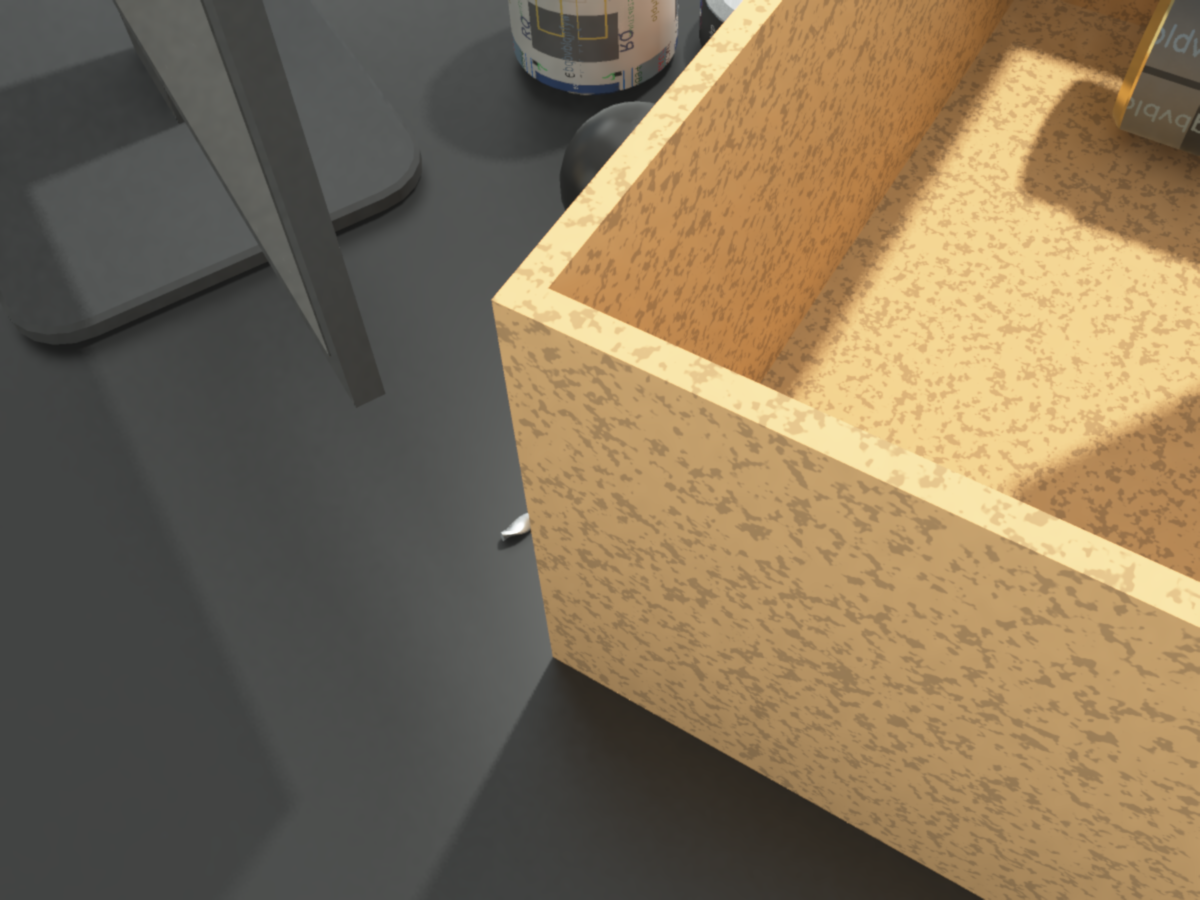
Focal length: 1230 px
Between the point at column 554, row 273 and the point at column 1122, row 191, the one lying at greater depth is the point at column 1122, row 191.
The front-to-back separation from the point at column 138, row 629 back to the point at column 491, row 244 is 8 cm.
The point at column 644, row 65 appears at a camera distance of 51 cm.
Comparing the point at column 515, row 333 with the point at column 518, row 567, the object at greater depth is the point at column 518, row 567.
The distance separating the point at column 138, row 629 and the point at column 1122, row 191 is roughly 39 cm.
